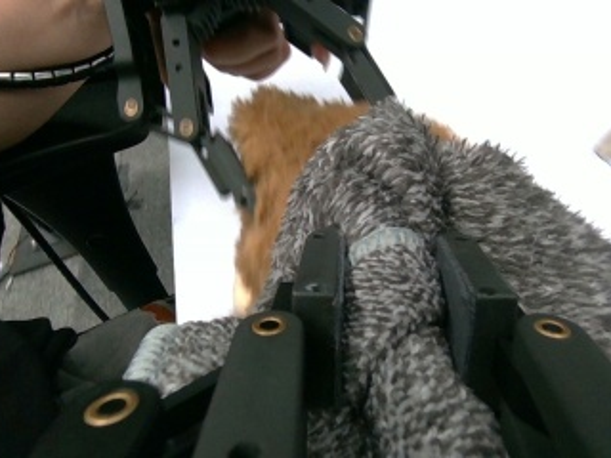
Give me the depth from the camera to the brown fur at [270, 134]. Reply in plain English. I'd estimate 19.2 cm.
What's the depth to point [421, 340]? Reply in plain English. That's 7.9 cm.
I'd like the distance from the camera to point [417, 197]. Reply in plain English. 10.6 cm from the camera.
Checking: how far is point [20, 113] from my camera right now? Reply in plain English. It's 32.8 cm away.
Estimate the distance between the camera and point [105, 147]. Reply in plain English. It's 37.1 cm away.
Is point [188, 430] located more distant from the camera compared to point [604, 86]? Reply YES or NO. NO.
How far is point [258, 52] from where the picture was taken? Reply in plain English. Its depth is about 21.5 cm.
